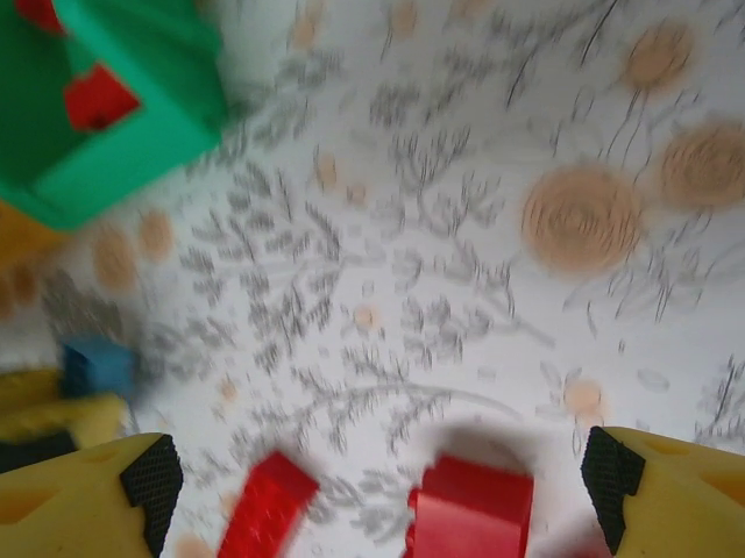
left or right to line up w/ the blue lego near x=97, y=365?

Left

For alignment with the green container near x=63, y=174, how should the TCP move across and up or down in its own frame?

Left: 0.150 m and up: 0.026 m

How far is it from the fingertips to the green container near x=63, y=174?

0.212 m

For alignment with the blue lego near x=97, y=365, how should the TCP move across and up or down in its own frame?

Left: 0.147 m and down: 0.070 m

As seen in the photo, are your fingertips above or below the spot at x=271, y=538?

Above

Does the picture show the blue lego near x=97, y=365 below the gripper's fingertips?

No

